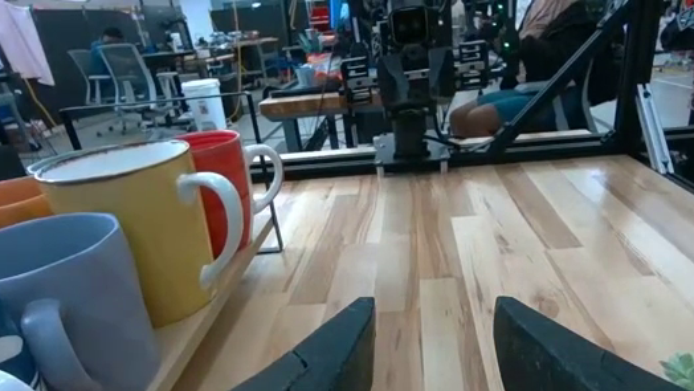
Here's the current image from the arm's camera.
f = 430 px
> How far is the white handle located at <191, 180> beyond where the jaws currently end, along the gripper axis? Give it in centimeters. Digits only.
18.5
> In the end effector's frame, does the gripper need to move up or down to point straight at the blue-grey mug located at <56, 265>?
down
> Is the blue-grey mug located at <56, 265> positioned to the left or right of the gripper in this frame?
left
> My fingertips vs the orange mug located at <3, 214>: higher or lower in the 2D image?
Lower.
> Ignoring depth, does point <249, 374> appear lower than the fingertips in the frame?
Yes.
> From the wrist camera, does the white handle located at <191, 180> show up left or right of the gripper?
left
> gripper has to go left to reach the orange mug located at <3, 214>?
Yes.
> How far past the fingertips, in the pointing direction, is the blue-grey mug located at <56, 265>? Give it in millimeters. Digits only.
85
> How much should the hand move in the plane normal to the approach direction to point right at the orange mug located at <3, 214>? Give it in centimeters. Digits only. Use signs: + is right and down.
[-27.8, 2.4]
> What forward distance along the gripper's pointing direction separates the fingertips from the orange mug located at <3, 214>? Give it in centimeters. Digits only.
17.7
